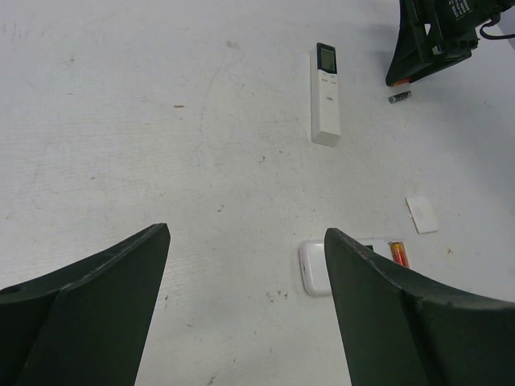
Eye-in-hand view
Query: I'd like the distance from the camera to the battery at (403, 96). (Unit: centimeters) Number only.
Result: 47.2
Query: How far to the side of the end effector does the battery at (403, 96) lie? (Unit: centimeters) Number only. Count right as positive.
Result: +22.2
